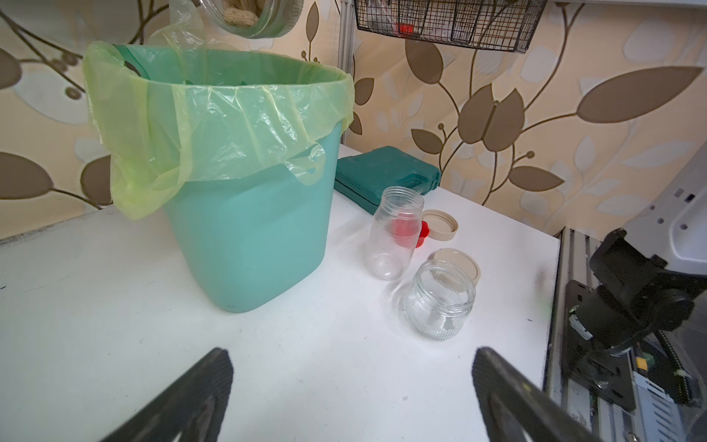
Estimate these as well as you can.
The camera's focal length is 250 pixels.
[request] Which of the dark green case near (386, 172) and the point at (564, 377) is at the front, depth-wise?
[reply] The point at (564, 377).
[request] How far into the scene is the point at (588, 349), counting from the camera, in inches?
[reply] 13.0 inches.
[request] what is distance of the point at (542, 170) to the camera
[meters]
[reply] 0.593 meters.
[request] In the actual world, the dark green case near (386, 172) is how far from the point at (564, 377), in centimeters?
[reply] 44.5 centimeters.
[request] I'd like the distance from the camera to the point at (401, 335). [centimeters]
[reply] 33.0 centimeters.
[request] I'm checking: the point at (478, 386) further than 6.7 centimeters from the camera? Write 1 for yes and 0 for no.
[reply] 1
